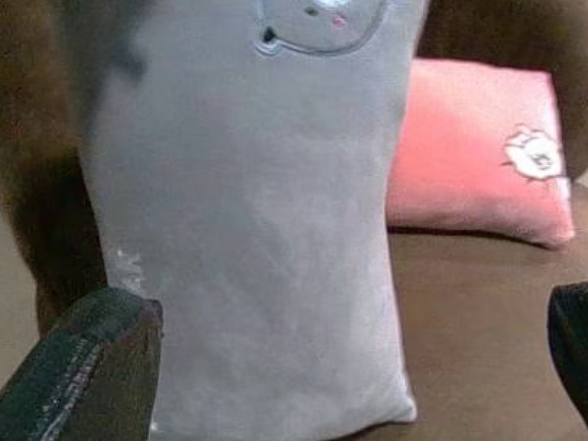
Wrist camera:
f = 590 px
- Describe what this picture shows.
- A long grey plush pillow and a smaller pink pillow rest on a brown seat, with dark gripper fingers at the lower left and right edges.
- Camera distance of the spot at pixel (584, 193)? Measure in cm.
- Its depth is about 79.8 cm.
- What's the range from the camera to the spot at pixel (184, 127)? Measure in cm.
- 36.9 cm.
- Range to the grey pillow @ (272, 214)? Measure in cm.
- Approximately 38.9 cm.
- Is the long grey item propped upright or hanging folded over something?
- propped upright
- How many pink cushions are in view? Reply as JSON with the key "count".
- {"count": 1}
